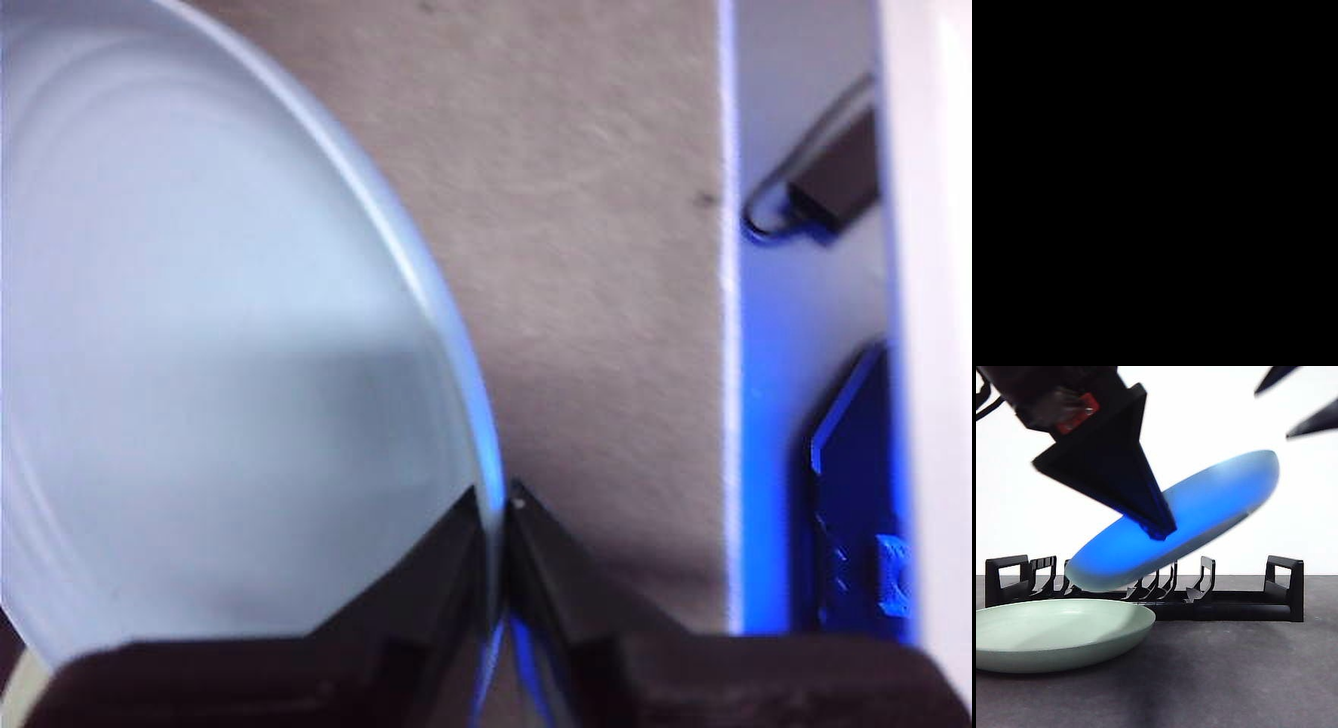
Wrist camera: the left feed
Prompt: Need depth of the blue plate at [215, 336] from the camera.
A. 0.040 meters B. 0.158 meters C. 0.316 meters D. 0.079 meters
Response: B

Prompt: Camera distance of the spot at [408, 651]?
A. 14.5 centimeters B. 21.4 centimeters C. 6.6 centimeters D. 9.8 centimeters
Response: C

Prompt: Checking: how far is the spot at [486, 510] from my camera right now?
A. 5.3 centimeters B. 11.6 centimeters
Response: B

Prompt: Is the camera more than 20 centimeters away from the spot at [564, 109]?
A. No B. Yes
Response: B

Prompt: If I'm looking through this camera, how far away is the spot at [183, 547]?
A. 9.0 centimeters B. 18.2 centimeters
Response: B

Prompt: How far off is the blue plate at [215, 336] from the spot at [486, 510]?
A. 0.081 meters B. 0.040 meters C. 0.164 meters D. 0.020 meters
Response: A

